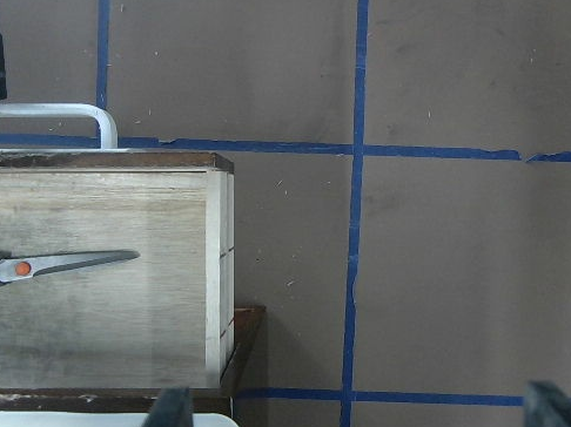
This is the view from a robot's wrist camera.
- The surface at (108, 192) and the surface at (131, 242): distance? (Unit: mm)
- 40 mm
- Who is nearer to the camera, the surface at (321, 341) or the surface at (108, 192)?
- the surface at (108, 192)
- So which is further, the surface at (20, 210) or the surface at (279, 45)?
- the surface at (279, 45)
- Is it the case that the surface at (131, 242) lies farther from the camera than the surface at (308, 65)?
- no
- Depth estimate for the surface at (185, 175), please. (Unit: mm)
- 402 mm
